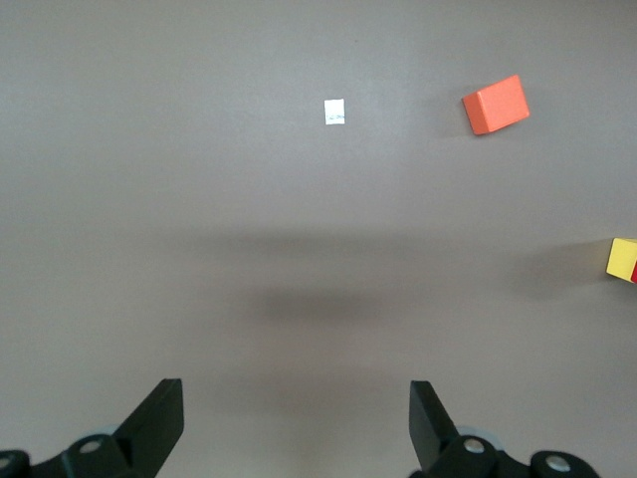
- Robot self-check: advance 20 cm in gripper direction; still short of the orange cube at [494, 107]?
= Yes
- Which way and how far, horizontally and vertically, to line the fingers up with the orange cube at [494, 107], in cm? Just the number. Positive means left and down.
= -20.6, -19.3
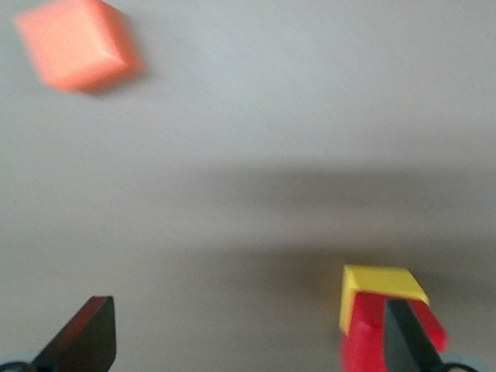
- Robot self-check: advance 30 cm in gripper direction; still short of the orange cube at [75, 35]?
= No
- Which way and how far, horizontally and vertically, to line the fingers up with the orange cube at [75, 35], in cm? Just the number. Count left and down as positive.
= 12.1, -11.5
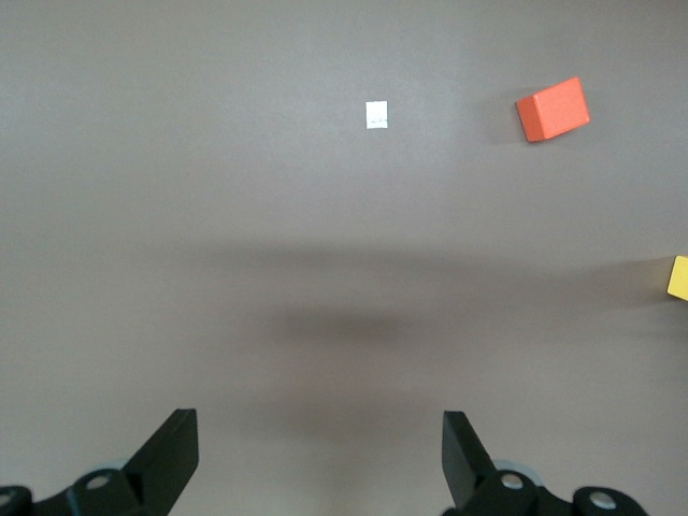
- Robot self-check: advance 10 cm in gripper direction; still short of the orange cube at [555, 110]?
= Yes
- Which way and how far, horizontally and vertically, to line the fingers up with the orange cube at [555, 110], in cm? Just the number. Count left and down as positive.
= -22.8, -19.8
